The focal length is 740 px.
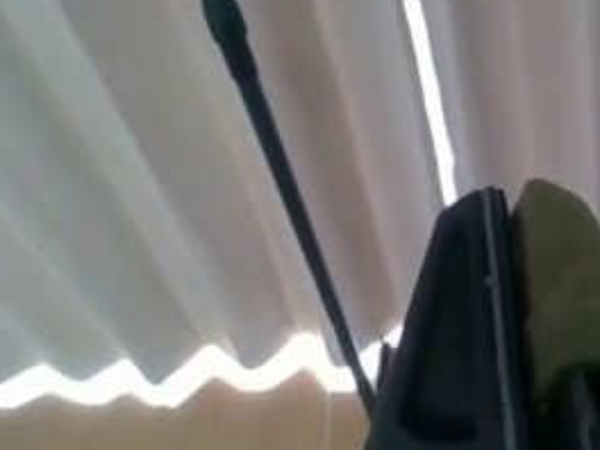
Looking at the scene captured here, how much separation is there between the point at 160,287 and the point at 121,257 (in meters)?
0.100

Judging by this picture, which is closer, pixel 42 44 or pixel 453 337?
pixel 453 337

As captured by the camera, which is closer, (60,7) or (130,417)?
(60,7)

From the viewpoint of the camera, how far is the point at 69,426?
1.484 m

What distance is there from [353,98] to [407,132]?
0.086m

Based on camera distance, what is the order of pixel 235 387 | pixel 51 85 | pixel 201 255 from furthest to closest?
pixel 235 387 > pixel 201 255 > pixel 51 85

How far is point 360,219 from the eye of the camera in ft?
3.868

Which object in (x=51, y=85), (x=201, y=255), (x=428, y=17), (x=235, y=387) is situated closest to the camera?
(x=428, y=17)

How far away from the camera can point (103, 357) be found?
1.481m

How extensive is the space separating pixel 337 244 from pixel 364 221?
0.182 ft

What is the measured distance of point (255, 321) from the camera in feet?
4.386

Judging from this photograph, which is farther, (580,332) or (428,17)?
(428,17)

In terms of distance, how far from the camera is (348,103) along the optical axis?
1020 mm

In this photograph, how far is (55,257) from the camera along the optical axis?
1.234 m

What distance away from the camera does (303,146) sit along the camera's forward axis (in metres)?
1.049

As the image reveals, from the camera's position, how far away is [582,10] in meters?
0.814

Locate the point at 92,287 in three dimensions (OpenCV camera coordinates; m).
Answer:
(-0.321, 0.100, 1.284)

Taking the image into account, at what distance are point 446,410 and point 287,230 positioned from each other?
107.4cm

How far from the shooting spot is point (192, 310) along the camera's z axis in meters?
1.378

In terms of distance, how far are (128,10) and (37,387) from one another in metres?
0.906

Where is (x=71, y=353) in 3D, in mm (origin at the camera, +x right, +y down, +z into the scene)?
(-404, 235, 1470)

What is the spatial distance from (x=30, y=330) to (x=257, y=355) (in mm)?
388

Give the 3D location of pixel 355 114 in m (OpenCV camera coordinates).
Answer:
(0.079, -0.151, 1.031)
